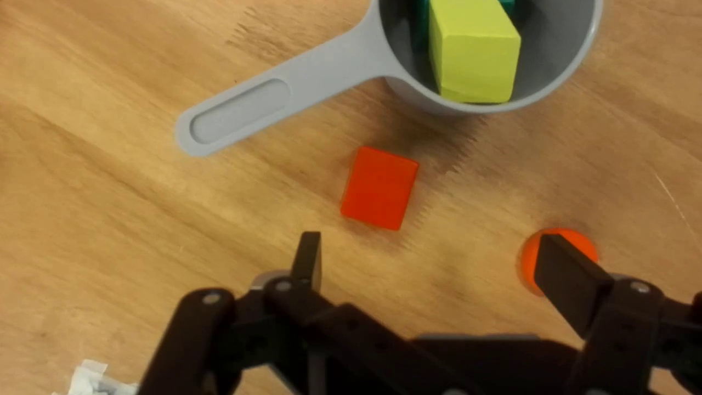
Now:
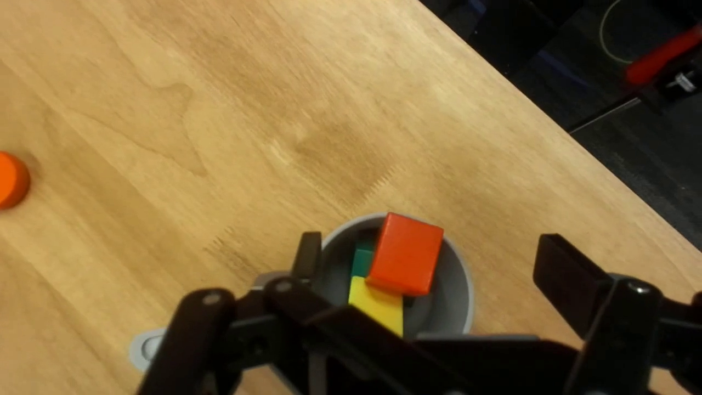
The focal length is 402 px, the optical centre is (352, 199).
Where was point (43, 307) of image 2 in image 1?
[59, 154]
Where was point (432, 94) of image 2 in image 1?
out of view
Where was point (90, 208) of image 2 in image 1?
[72, 23]
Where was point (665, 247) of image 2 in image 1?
out of view
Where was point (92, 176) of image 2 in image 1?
out of view
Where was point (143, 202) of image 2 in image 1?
[134, 0]
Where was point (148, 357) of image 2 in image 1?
[201, 139]
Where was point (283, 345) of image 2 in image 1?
on the gripper
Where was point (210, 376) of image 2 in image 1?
on the gripper
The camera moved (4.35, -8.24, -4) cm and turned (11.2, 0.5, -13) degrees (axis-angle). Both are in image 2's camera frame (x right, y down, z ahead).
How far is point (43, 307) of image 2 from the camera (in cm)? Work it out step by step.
Same point in image 1: (59, 154)
Lens distortion: small
With the camera's turn undone = (59, 154) rotated by (-11.2, -0.5, 13) degrees = (68, 168)
Disparity in y = 168 − 307 = -139 px
Pixels from centre = 168 − 199 = -31 px
Depth = (focal length × move down − pixels from centre × move ahead) ÷ disparity = (402 × (-8.24) − (-31) × (-4)) ÷ (-139) = (-3312.48 − 124) ÷ (-139) = -3436.48 ÷ (-139) = 24.7 cm
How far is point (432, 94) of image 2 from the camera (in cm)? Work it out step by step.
Same point in image 1: out of view, so can't triangulate
Depth ≈ 27.3 cm
